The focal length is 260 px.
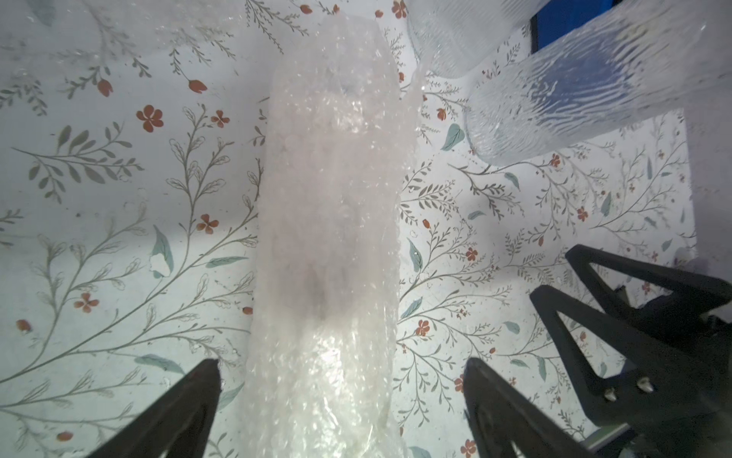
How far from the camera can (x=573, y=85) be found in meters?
0.178

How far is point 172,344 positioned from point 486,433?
0.646ft

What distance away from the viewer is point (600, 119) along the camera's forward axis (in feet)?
0.588

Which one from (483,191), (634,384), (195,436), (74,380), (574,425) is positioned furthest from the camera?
(574,425)

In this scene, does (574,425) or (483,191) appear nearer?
(483,191)

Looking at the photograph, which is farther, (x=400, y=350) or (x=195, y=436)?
(x=400, y=350)

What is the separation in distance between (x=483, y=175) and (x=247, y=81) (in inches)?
9.11

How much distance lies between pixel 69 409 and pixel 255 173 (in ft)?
0.614

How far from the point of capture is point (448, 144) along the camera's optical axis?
249mm

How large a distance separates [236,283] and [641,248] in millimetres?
483

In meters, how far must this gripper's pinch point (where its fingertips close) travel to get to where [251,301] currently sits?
0.126

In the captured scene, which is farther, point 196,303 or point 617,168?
point 617,168

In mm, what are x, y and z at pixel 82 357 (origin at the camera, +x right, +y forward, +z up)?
(-175, 167, -80)

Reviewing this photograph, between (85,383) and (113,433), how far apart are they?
3.6 centimetres

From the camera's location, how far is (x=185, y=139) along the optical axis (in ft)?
0.610

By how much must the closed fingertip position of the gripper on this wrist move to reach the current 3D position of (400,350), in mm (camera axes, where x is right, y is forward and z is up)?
(45, 135, -53)

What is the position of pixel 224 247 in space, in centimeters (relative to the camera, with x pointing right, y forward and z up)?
(-9.4, 19.2, -1.5)

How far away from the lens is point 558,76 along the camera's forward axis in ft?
0.605

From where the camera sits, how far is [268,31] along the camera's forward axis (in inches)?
7.99

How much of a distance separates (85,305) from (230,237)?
9.6 cm

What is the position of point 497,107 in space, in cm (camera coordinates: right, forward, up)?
(13.2, 22.9, 10.1)

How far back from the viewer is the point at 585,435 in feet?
0.974

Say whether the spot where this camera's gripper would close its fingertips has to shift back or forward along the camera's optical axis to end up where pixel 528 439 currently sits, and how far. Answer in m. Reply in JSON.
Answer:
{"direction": "back", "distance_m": 0.031}

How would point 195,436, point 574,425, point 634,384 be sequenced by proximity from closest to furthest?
point 195,436, point 634,384, point 574,425

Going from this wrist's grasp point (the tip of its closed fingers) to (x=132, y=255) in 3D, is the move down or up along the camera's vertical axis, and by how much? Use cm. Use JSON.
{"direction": "up", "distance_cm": 3.2}

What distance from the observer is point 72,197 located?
16.7 centimetres

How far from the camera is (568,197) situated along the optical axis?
0.963 feet
